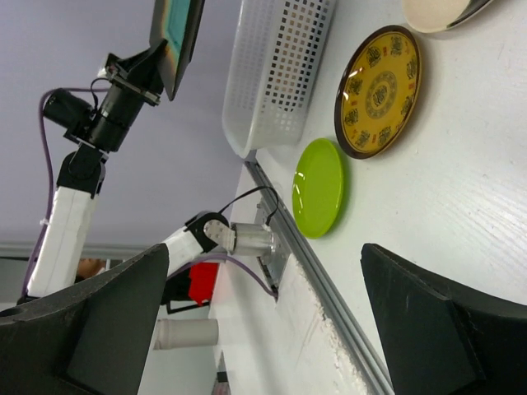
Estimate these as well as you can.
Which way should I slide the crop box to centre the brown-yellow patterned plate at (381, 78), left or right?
right

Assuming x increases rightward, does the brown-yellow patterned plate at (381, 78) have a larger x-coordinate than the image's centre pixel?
yes

